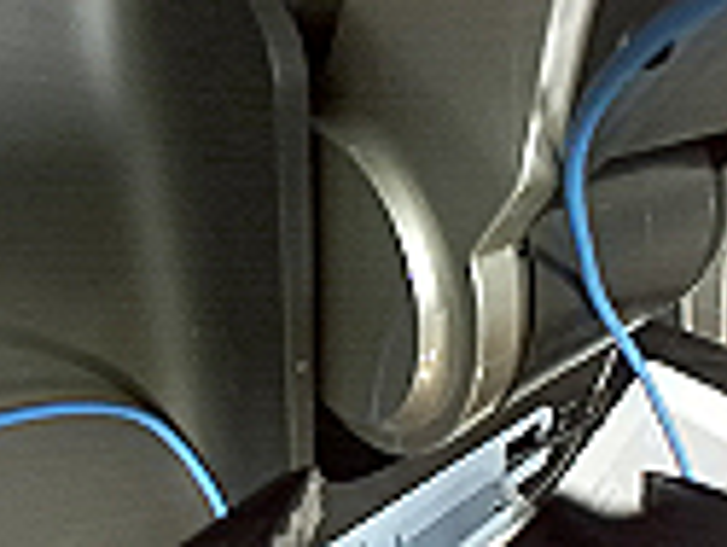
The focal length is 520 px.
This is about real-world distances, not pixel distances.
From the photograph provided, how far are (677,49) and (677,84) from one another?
0.015 m

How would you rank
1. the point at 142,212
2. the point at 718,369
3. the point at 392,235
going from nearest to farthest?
the point at 392,235, the point at 142,212, the point at 718,369

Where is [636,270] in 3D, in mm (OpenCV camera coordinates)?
(92, -1, 173)

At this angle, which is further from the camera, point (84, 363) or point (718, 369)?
point (718, 369)

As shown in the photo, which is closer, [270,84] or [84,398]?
[270,84]

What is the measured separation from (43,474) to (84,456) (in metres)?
0.012

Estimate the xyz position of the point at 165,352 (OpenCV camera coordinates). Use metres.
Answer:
(-0.067, 0.027, 0.178)

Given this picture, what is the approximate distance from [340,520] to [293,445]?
9.2 centimetres

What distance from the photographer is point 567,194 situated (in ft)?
0.389

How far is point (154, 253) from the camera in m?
0.166

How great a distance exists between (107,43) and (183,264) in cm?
6.6

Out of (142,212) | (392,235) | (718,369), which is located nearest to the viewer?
(392,235)

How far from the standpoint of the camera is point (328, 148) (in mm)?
149

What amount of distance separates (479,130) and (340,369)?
9.3cm

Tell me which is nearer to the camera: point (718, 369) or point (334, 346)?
point (334, 346)

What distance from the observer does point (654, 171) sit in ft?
0.572

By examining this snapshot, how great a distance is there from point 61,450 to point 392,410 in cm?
10.6

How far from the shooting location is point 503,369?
0.140 meters

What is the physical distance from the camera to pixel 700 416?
0.719 m

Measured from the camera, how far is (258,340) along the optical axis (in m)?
0.174

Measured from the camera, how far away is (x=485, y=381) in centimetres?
13.8

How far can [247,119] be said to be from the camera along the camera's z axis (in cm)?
14.5

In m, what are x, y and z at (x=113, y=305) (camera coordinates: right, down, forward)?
(-0.078, 0.010, 0.165)
